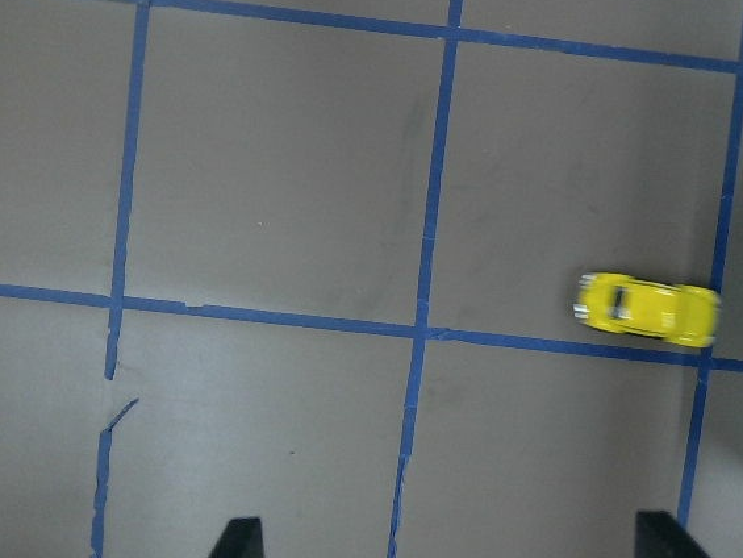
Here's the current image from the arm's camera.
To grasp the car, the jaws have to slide right.
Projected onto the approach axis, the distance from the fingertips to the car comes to 0.331 metres.
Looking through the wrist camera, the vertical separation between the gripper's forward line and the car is 0.024 metres up.
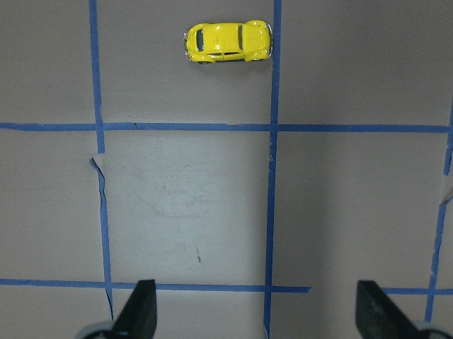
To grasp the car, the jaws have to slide left.
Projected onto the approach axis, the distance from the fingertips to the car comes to 0.265 metres.
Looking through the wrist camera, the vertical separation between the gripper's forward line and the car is 0.187 metres up.
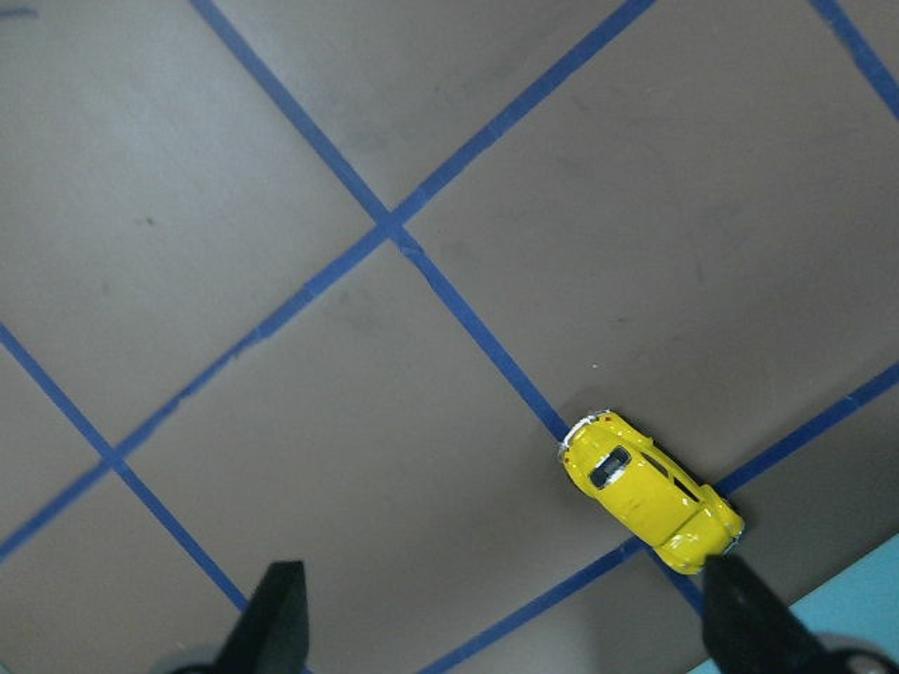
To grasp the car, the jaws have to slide right.
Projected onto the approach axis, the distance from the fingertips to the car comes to 0.185 metres.
